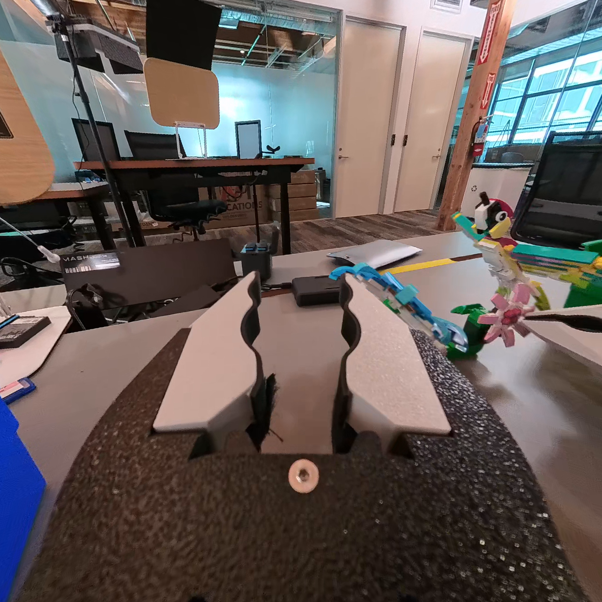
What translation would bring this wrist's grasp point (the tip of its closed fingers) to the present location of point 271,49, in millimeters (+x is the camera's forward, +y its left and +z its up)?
(2950, 356, 3072)

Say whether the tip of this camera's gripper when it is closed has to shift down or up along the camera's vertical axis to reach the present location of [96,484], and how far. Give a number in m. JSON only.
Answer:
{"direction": "down", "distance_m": 0.053}

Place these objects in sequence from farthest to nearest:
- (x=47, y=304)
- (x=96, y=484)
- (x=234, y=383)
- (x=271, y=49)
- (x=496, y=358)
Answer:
(x=271, y=49), (x=47, y=304), (x=496, y=358), (x=234, y=383), (x=96, y=484)

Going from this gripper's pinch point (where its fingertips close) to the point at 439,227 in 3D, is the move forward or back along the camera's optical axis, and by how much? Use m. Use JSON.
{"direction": "forward", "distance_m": 3.347}

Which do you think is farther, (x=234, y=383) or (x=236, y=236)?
(x=236, y=236)

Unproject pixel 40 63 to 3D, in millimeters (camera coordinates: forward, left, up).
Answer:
(2495, 2572, 2346)

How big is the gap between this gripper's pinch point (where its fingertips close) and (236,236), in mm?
3348

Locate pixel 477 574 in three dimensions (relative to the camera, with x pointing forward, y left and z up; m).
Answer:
(0.039, -0.027, -0.042)

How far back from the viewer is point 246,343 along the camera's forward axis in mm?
87

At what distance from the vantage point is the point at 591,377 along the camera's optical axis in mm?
241

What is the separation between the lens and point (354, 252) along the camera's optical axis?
0.51 meters

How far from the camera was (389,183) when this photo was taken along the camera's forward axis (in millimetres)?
4269

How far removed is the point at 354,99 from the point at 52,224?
3.84m

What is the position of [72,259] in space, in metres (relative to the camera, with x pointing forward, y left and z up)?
(0.387, 0.351, 0.063)

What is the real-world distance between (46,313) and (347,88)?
173.18 inches

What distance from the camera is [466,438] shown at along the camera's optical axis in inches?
2.37

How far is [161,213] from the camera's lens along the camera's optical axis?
2026mm

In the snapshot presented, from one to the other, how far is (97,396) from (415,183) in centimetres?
532.0

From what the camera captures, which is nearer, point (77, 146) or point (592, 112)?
point (77, 146)

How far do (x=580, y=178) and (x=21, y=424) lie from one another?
2426 millimetres

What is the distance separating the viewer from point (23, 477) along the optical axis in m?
0.14

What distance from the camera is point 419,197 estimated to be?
4.70m

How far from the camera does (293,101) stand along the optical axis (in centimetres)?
332.8

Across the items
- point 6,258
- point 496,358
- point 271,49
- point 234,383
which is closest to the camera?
point 234,383

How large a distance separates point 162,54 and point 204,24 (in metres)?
0.21

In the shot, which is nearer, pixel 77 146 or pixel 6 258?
pixel 6 258

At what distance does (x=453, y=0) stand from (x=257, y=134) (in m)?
3.83
